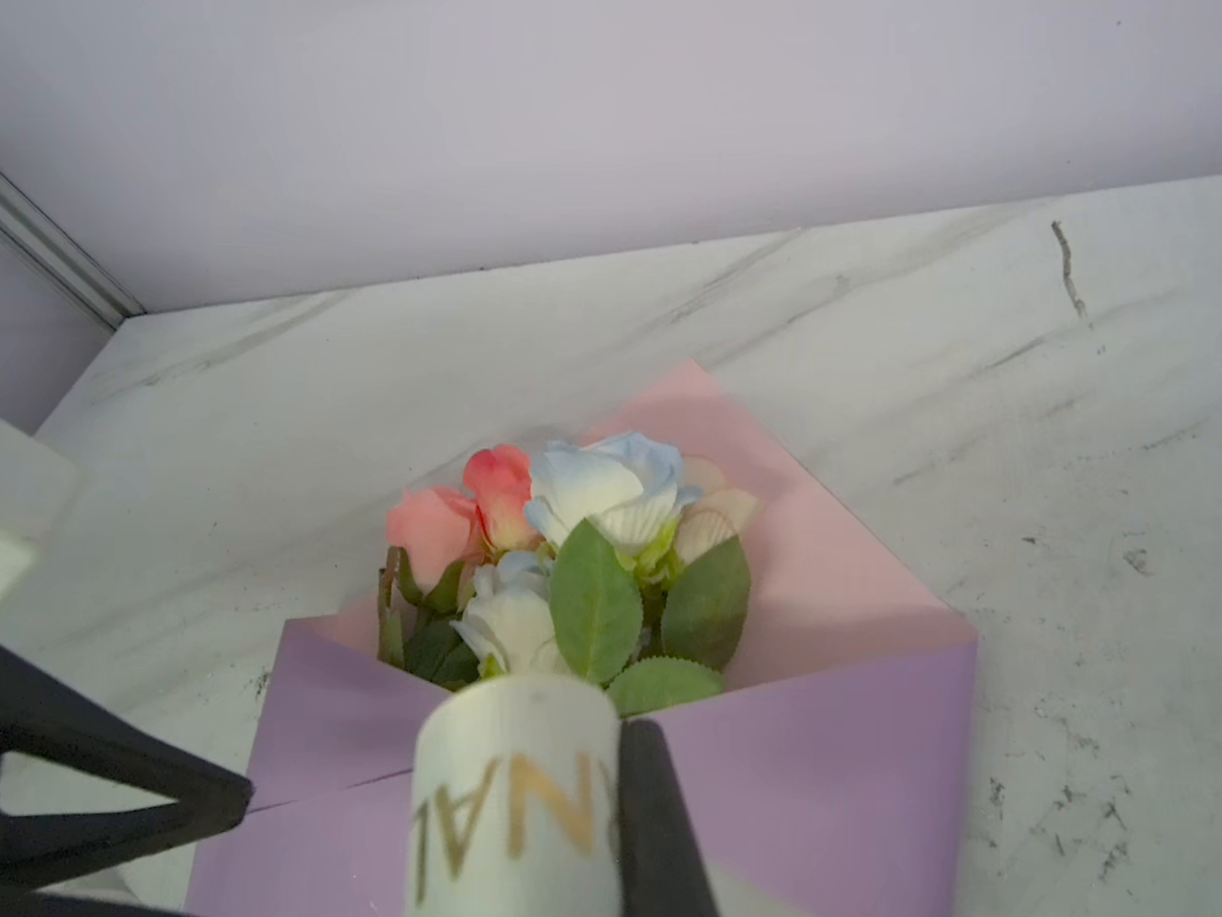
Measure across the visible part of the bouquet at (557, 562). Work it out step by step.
True span ~ 18.2 cm
Opposite edges: (386, 539), (749, 589)
Span in pixels = sqrt((749 - 386)**2 + (589 - 539)**2) = 366 px
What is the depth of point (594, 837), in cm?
6.9
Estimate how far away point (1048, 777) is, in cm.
23.8
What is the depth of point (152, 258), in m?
0.657
